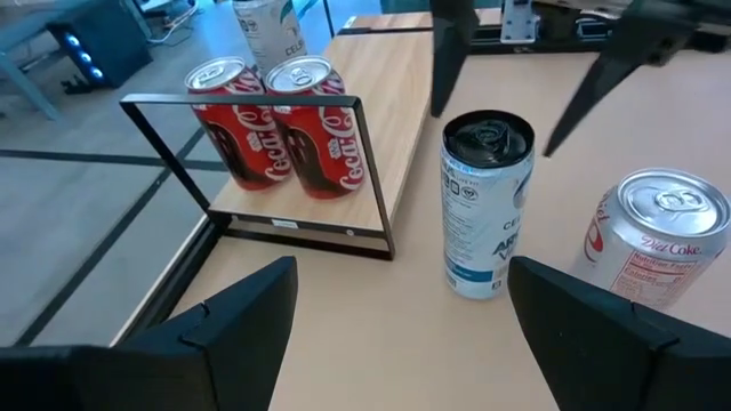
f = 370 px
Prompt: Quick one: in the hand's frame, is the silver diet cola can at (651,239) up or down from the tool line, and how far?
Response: 0.033 m down

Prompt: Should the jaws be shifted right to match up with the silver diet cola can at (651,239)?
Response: yes

